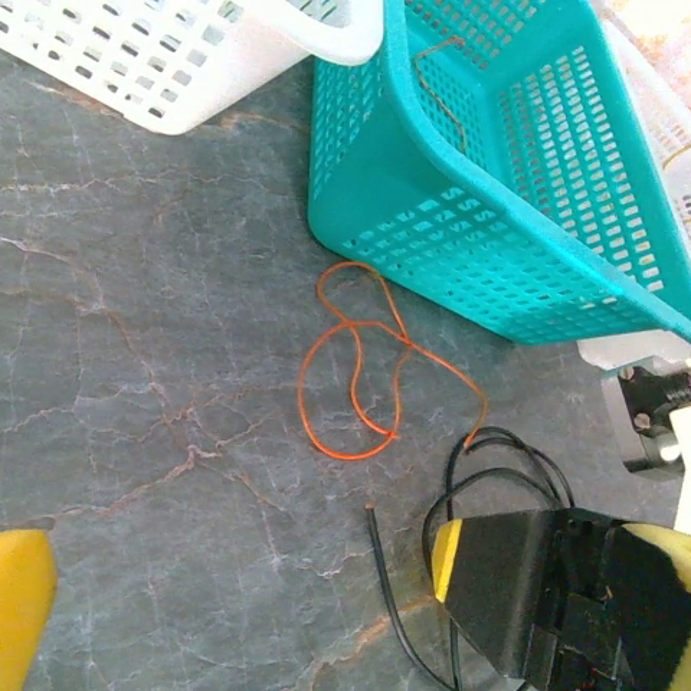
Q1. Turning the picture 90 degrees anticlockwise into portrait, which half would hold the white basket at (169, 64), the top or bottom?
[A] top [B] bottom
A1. B

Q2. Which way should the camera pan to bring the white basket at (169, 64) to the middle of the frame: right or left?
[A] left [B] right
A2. A

